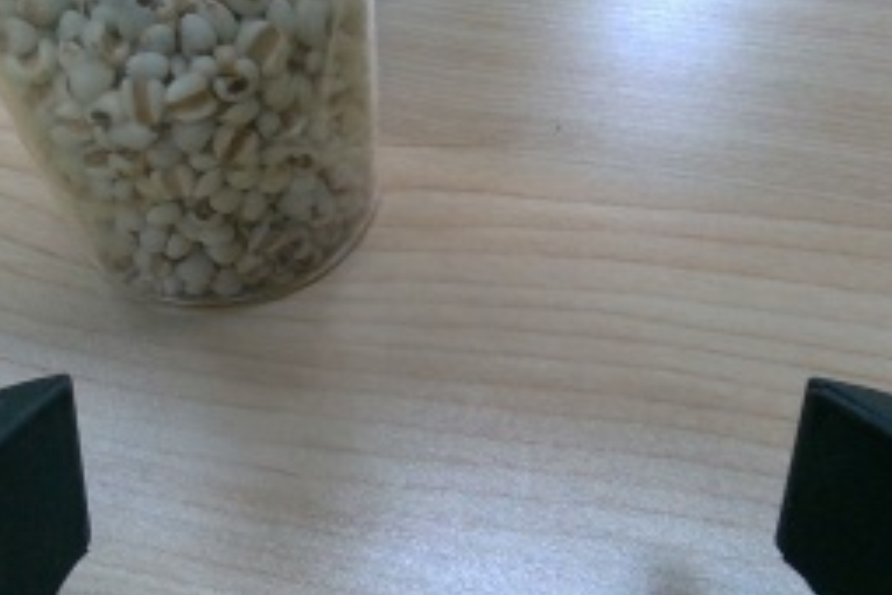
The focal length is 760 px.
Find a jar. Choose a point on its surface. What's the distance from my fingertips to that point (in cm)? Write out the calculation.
Where the fingertips would meet: pixel (421, 407), depth ≈ 11.2 cm
Jar: pixel (176, 57), depth ≈ 10.5 cm
Ahead = object depth - fingertip depth = 10.5 - 11.2 = -0.7 cm
Right of the fingertips ≈ -3.4 cm
Down from the fingertips ≈ -4.9 cm
Straight-line distance = sqrt(ahead^2 + right^2 + down^2) = sqrt((-0.7)^2 + (-3.4)^2 + (-4.9)^2) = 6.0 cm
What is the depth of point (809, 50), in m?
0.18
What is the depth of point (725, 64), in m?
0.18
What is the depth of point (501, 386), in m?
0.13
